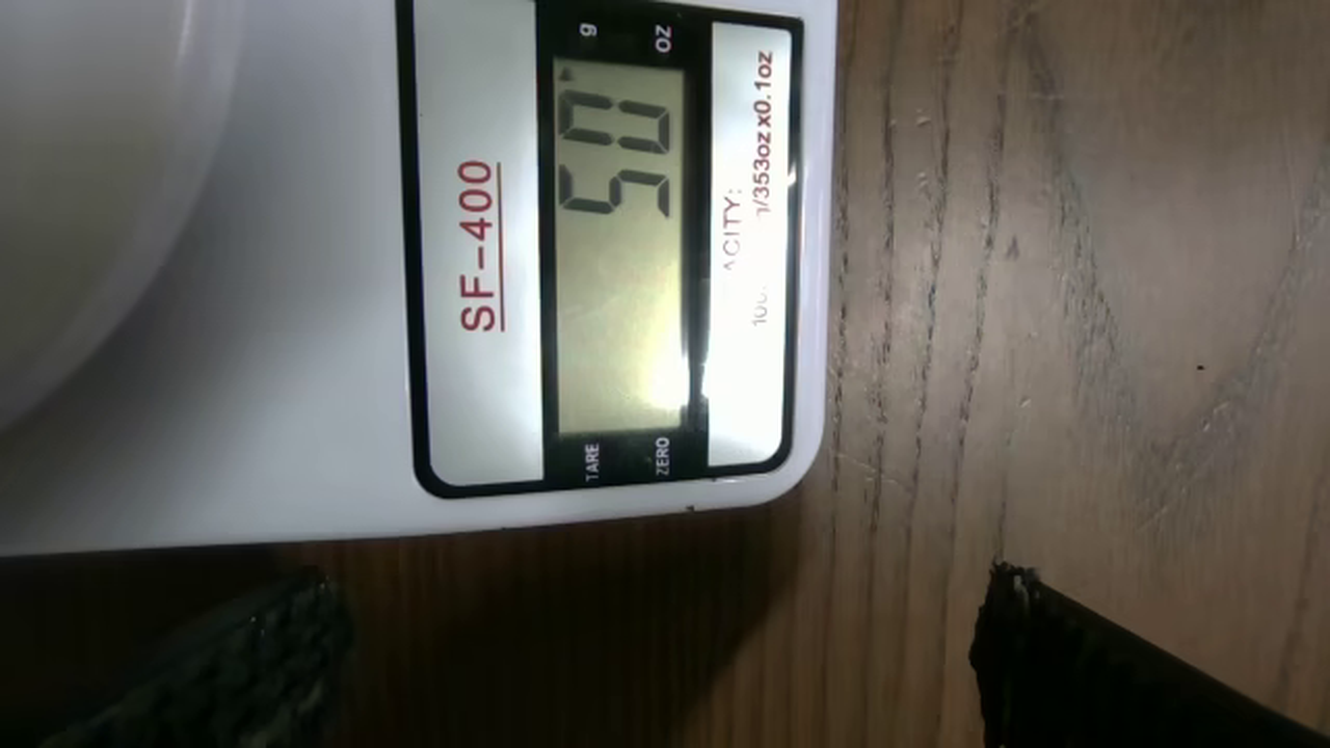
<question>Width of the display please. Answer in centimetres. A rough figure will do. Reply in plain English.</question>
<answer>The width across the display works out to 2 cm.</answer>
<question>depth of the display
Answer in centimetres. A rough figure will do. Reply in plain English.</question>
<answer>The camera is separated from the display by 9 cm.</answer>
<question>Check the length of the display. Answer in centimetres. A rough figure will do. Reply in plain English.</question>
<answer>The longest measurement of the display is around 5 cm.</answer>
